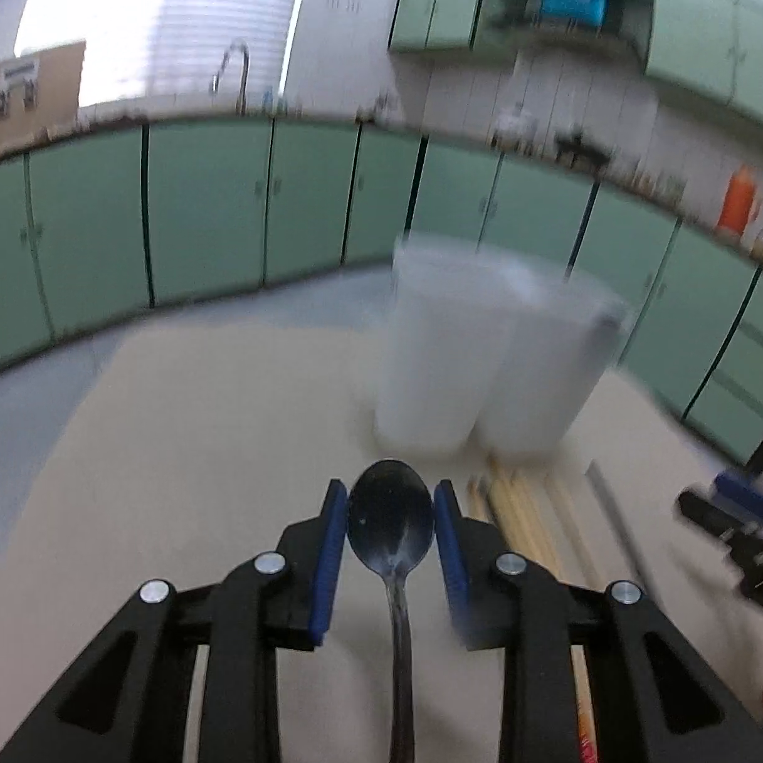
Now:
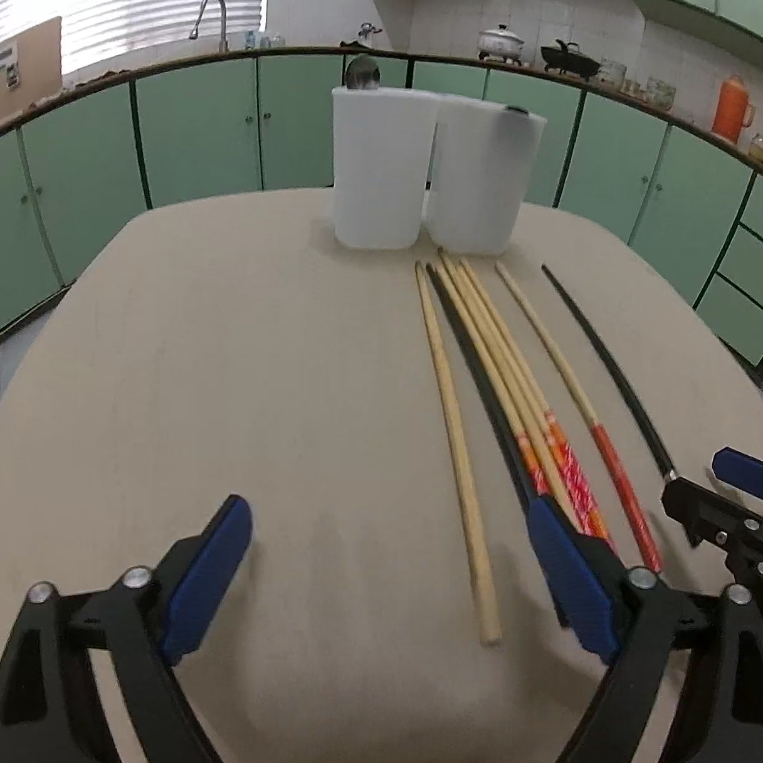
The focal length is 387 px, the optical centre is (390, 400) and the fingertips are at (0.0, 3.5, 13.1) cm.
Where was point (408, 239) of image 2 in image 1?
[458, 438]
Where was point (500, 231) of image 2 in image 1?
[554, 433]
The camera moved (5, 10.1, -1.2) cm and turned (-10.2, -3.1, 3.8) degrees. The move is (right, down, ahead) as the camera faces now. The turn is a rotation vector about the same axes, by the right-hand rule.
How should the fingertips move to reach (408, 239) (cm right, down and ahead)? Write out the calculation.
In image 1: (458, 438)
Lens distortion: too large to triangulate
Depth by eye ≈ 27.4 cm
Right of the camera ≈ 1.4 cm
Down from the camera ≈ -12.1 cm
Offset = (right, down, depth) − fingertips = (1.4, -12.1, 27.4) − (0.0, 3.5, 13.1) = (1.4, -15.6, 14.3) cm
If I closed now, would that point be between the fingertips? no
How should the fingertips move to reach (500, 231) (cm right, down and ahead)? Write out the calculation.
In image 1: (554, 433)
Lens distortion: too large to triangulate
Depth by eye ≈ 26.8 cm
Right of the camera ≈ 8.5 cm
Down from the camera ≈ -13.0 cm
Offset = (right, down, depth) − fingertips = (8.5, -13.0, 26.8) − (0.0, 3.5, 13.1) = (8.5, -16.5, 13.7) cm
If I closed now, would that point be between the fingertips? no
